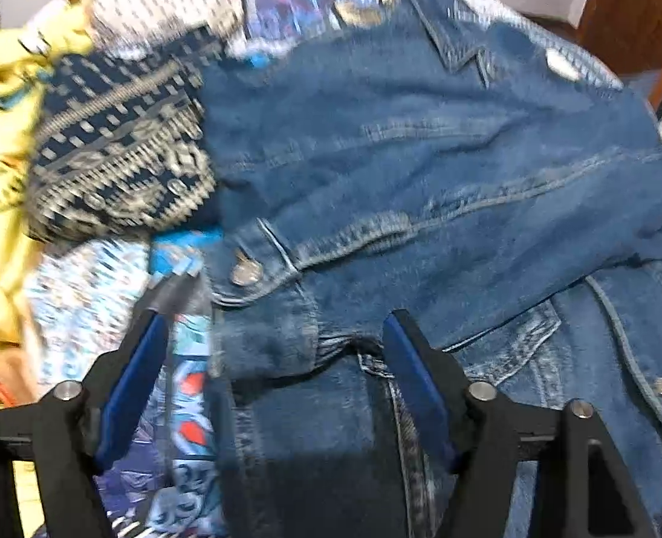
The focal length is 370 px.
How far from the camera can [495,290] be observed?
0.623 ft

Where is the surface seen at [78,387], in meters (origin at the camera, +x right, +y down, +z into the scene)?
(-0.055, 0.029, 0.066)

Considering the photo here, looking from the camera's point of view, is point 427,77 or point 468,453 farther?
point 427,77

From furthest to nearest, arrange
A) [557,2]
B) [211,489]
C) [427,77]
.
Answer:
[557,2]
[427,77]
[211,489]

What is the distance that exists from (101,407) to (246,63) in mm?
361

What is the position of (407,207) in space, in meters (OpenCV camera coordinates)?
(0.045, -0.035, 0.211)

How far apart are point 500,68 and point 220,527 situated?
42.3 cm

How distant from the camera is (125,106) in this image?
269mm

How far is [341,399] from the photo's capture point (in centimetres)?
15.8

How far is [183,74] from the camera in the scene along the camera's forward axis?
308 mm

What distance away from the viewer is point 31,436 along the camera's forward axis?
0.054 meters

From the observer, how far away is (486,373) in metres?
0.156

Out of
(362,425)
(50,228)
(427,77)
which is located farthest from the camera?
(427,77)

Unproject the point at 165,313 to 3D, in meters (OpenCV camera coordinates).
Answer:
(-0.109, 0.032, 0.228)

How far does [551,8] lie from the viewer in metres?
1.514

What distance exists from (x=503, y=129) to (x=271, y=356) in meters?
0.235

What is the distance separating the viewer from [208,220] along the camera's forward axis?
25.5 centimetres

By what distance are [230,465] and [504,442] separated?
13.5cm

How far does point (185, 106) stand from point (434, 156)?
21.5cm

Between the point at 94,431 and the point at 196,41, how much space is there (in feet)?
1.430

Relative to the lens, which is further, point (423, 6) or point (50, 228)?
point (423, 6)

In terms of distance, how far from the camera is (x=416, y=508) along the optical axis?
129mm
